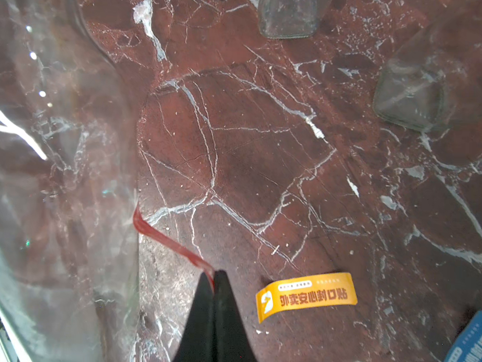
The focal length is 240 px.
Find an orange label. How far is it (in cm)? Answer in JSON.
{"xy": [306, 296], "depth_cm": 18.6}
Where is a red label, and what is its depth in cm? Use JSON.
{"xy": [168, 241], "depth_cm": 20.6}
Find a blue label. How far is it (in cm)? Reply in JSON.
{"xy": [475, 340], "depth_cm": 16.8}
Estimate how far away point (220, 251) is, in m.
0.200
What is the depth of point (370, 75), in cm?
20.6
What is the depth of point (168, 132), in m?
0.221
